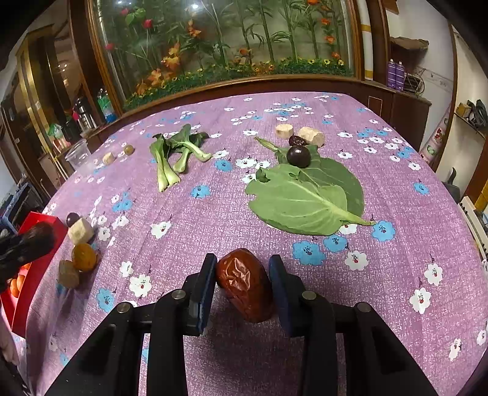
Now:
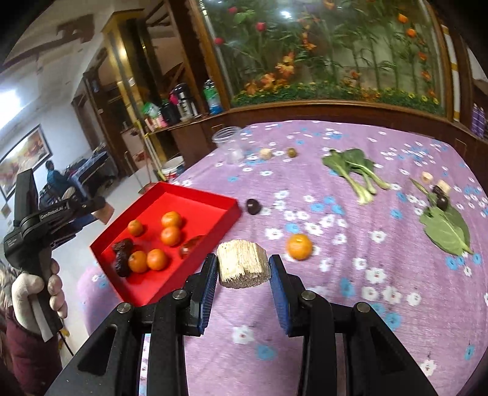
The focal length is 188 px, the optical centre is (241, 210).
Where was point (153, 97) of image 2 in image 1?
[58, 117]
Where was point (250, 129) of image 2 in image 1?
[116, 134]
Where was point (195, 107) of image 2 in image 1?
[93, 119]
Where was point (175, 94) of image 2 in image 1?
[76, 109]
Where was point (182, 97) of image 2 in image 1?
[82, 112]
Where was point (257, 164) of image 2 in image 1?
[99, 172]
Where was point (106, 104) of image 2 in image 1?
[22, 132]
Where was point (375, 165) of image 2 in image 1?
[212, 136]
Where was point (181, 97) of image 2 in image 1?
[81, 111]
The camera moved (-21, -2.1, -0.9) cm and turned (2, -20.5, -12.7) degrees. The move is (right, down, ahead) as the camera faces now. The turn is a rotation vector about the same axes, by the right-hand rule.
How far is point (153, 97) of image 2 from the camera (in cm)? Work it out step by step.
Match in image 1: (58, 117)
Lens distortion: too large to triangulate
Depth by eye ≈ 173.8 cm
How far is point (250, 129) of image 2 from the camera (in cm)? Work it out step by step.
Match in image 1: (116, 134)
Lens distortion: too large to triangulate
Depth by eye ≈ 68.4 cm
